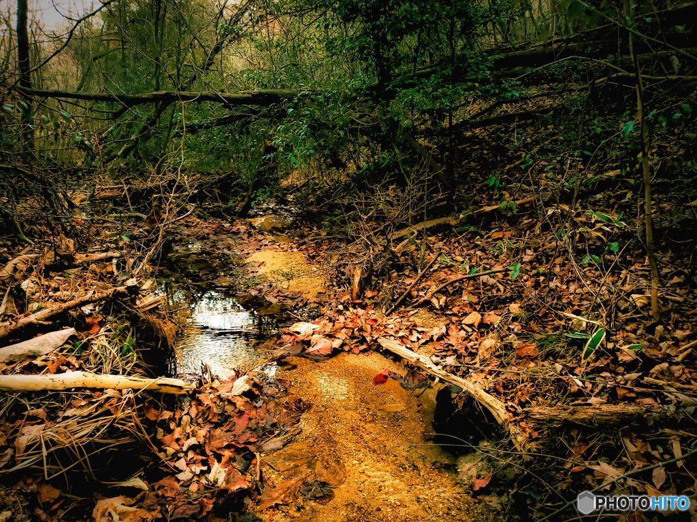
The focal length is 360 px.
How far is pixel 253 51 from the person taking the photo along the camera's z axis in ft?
38.3

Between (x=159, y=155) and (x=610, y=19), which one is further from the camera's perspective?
(x=159, y=155)

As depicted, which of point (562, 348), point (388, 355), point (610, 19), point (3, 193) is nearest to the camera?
point (610, 19)

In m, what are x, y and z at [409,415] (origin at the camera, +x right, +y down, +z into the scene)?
(0.53, 1.34, 3.16)

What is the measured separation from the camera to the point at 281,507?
2354 millimetres

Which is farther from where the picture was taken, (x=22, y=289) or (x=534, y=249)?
(x=534, y=249)

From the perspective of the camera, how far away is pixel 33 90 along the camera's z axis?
5.03 m

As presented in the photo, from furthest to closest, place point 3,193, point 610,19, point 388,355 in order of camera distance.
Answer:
point 3,193 → point 388,355 → point 610,19

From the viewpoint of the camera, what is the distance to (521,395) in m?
2.82

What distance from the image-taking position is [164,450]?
2.56 metres

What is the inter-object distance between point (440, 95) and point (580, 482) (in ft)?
16.9

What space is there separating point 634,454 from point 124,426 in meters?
3.13

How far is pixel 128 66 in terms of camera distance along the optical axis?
11734 mm

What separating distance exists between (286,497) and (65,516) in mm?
1221

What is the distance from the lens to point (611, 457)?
7.09ft

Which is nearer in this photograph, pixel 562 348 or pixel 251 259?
pixel 562 348

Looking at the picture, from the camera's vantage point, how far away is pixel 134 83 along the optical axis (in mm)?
11375

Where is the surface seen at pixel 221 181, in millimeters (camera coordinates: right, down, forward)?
(-3513, -2213, 10094)

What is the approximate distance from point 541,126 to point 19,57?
32.0 feet

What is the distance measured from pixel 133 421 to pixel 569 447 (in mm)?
2836

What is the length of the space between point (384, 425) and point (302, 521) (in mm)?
1024

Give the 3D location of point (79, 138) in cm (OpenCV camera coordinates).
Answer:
(-375, -171, 508)

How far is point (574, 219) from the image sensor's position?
175 inches
